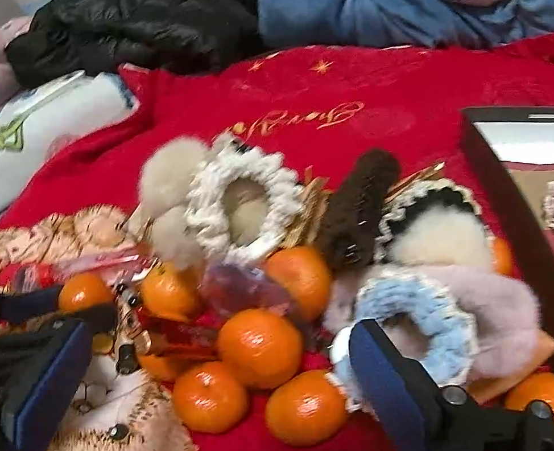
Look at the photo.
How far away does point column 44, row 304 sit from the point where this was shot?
about 19.9 centimetres
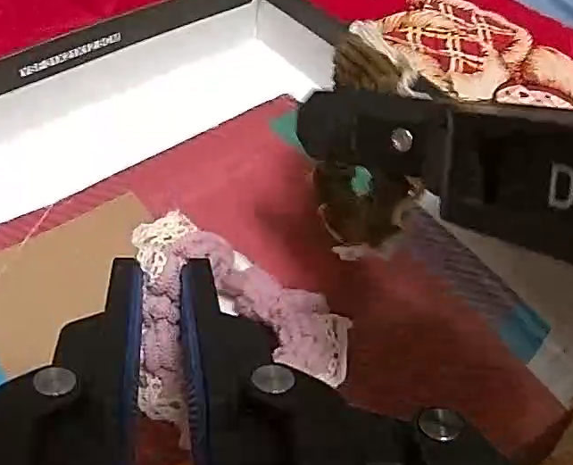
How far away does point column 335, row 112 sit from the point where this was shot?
about 13.7 centimetres
